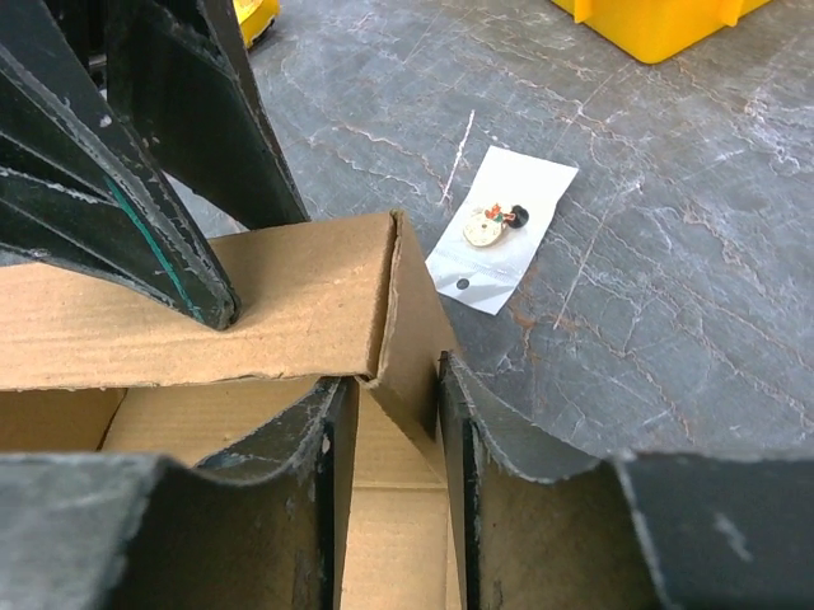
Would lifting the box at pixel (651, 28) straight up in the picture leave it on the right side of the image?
yes
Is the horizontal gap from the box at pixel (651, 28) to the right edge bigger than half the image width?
no
